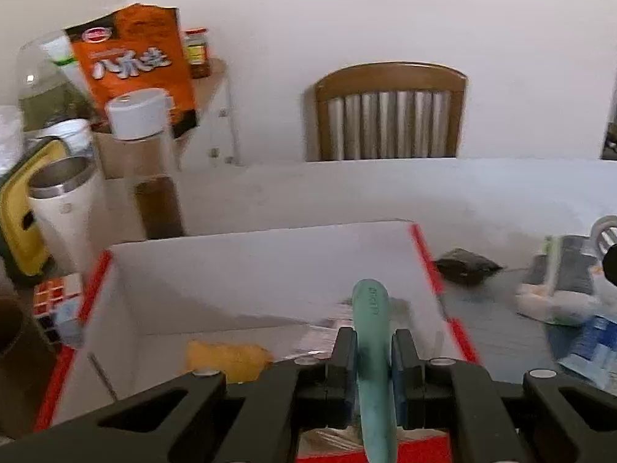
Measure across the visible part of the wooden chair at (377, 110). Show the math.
Physical size ~ 47.8 cm
Endpoints: (302, 113), (464, 108)
Size in the image = sqrt((464 - 302)**2 + (113 - 108)**2) = 162 px
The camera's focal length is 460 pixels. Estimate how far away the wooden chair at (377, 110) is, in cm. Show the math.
Distance from the camera = focal length * physical size / size in the image = 460 * 47.8 / 162 = 135.7 cm
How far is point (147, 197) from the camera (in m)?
0.48
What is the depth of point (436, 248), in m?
0.56
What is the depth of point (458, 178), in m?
0.72
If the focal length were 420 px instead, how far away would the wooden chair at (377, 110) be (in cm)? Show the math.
Distance from the camera = focal length * physical size / size in the image = 420 * 47.8 / 162 = 123.9 cm
